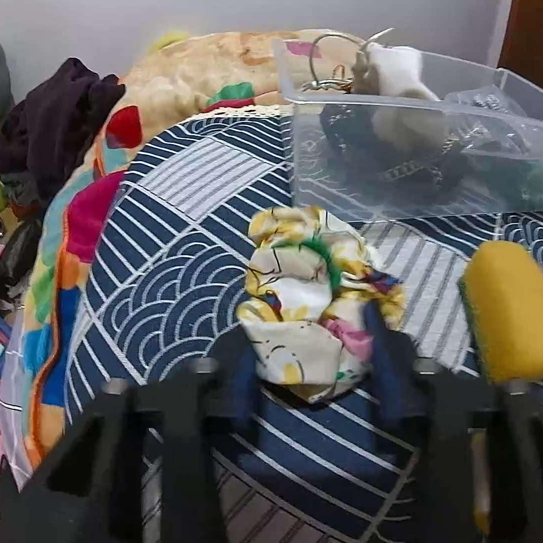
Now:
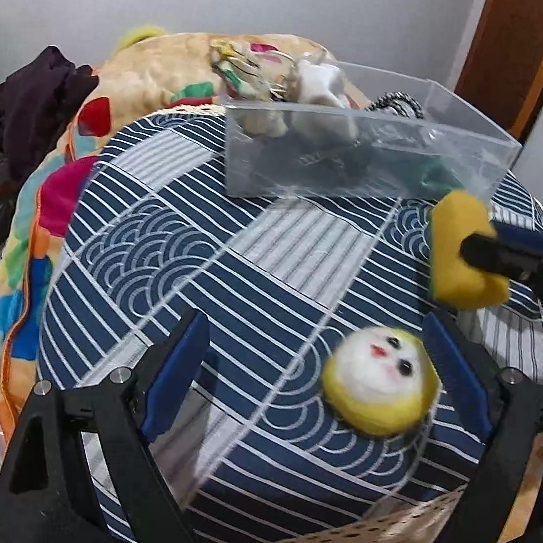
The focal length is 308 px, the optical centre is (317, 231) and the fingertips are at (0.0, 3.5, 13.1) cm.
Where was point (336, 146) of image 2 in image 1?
[424, 153]
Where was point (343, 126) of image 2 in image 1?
[437, 125]
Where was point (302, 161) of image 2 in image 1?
[391, 174]
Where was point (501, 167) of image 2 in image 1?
out of view
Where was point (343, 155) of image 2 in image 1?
[437, 164]
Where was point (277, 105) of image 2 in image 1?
[361, 98]
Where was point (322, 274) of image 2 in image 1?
[438, 329]
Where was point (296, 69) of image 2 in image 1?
[366, 54]
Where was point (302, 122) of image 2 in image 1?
[388, 120]
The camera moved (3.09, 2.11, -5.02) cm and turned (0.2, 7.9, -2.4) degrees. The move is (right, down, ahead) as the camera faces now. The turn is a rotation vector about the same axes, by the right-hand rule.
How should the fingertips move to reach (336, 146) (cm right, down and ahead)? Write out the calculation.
Match in image 1: (424, 153)
Lens distortion: too large to triangulate
Depth by eye ≈ 19.9 cm
Right of the camera = (x − centre x) × depth / focal length = (336 − 317) × 19.9 / 308 = 1.2 cm
Down from the camera = (y − centre y) × depth / focal length = (146 − 231) × 19.9 / 308 = -5.5 cm
Offset = (right, down, depth) − fingertips = (1.2, -5.5, 19.9) − (0.0, 3.5, 13.1) = (1.2, -9.0, 6.8) cm
Between the fingers? no
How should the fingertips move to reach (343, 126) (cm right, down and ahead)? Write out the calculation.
Match in image 1: (437, 125)
Lens distortion: too large to triangulate
Depth by eye ≈ 18.6 cm
Right of the camera ≈ 1.6 cm
Down from the camera ≈ -6.6 cm
Offset = (right, down, depth) − fingertips = (1.6, -6.6, 18.6) − (0.0, 3.5, 13.1) = (1.6, -10.1, 5.5) cm
Between the fingers? no
